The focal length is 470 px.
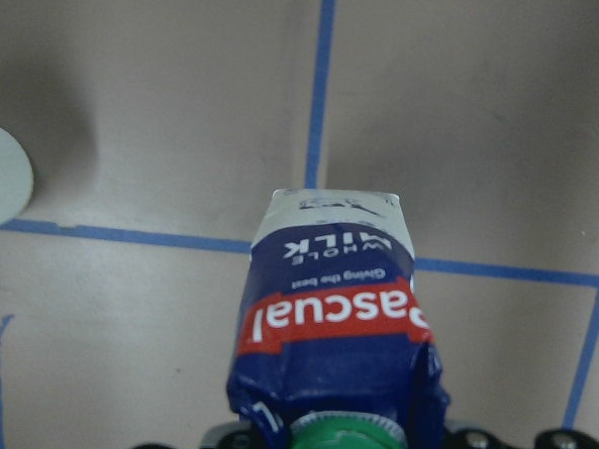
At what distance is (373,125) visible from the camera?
339 millimetres

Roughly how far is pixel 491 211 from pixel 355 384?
267 mm

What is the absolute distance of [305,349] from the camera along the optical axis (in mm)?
133

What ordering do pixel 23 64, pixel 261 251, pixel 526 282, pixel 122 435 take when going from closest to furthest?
pixel 261 251, pixel 23 64, pixel 526 282, pixel 122 435

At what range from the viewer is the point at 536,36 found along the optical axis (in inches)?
12.86

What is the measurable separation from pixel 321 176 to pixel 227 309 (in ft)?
0.421

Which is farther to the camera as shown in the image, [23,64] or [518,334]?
[518,334]

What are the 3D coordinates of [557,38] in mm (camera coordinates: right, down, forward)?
(178, -129, 327)

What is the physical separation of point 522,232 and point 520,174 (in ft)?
0.148

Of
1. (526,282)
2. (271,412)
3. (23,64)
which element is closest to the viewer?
(271,412)

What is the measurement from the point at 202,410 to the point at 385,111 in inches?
11.08

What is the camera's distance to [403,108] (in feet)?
1.105

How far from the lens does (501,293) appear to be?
1.213 ft

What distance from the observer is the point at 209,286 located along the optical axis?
1.202ft

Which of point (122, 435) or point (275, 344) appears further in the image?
point (122, 435)

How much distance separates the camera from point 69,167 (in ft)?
1.131

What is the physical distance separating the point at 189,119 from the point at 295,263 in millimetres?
212

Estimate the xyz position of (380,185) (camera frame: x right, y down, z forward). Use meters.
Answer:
(0.060, -0.029, 0.349)

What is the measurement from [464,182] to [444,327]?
117 millimetres

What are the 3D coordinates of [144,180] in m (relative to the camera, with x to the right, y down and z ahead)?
(-0.114, -0.033, 0.347)

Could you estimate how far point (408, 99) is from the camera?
33.5 centimetres

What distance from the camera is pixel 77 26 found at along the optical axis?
1.057 ft
